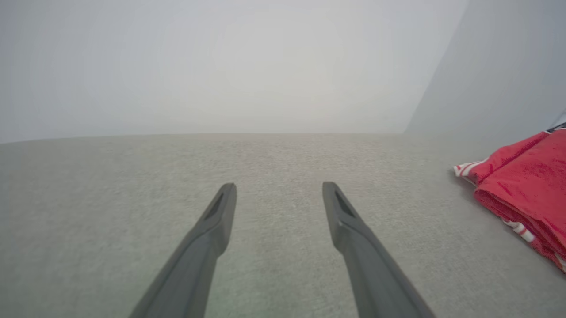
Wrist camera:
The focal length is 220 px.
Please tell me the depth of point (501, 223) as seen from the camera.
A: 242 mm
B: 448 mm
A
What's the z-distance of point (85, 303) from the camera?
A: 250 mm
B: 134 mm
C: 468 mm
B
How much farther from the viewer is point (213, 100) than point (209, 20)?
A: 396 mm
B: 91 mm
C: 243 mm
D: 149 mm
B
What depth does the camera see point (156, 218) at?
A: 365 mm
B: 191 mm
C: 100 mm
B
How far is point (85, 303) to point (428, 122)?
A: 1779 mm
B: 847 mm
B
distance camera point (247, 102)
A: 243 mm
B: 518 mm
B
